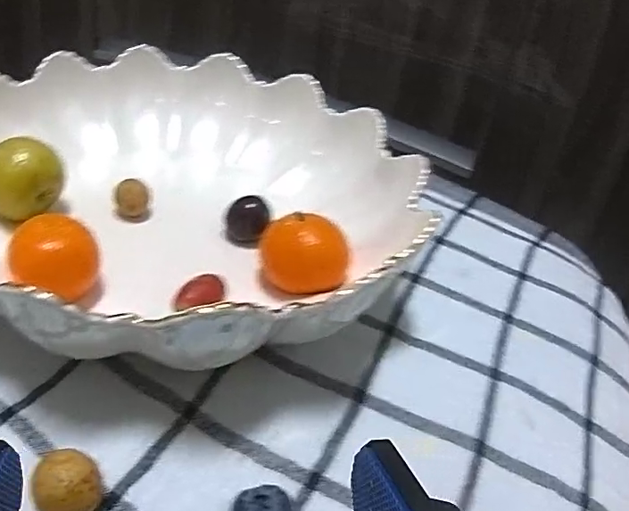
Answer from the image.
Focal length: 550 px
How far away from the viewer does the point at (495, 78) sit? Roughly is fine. about 62 centimeters
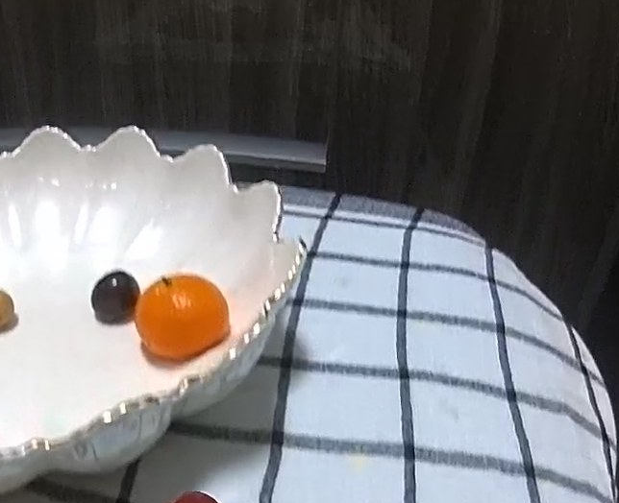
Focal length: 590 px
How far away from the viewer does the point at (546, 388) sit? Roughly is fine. about 31 centimeters
